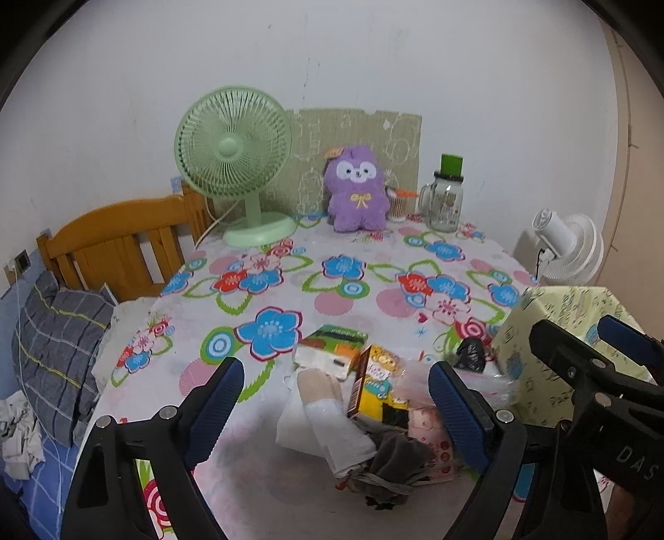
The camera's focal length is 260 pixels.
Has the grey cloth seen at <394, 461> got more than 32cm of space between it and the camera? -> no
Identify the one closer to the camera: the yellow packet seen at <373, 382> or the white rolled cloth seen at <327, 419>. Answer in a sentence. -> In this photo, of the yellow packet seen at <373, 382> and the white rolled cloth seen at <327, 419>, the one closer to the camera is the white rolled cloth.
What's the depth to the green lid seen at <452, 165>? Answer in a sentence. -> The scene depth at the green lid seen at <452, 165> is 48.2cm.
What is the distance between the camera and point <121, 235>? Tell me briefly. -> Point <121, 235> lies at roughly 58.9cm from the camera.
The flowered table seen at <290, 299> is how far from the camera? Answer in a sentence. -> Along the camera's viewing axis, the flowered table seen at <290, 299> is 36.0cm out.
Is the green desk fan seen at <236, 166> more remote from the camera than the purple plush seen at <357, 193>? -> no
